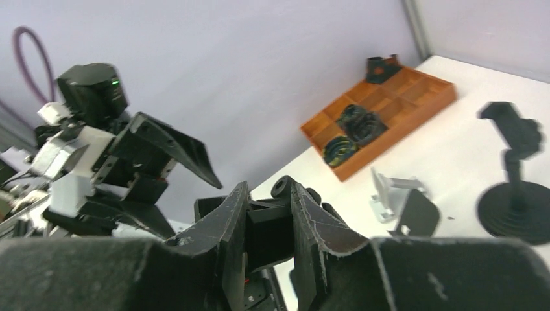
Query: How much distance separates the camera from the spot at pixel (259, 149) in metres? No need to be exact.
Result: 0.90
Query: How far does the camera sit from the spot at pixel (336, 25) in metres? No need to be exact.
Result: 0.77
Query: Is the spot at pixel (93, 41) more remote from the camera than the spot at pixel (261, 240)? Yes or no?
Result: Yes.
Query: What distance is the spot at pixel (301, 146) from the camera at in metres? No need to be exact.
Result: 0.94
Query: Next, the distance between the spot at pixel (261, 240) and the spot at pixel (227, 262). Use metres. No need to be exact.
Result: 0.05
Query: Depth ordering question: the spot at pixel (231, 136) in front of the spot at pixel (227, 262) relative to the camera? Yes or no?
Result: No.
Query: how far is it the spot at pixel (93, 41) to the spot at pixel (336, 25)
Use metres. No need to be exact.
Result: 0.61
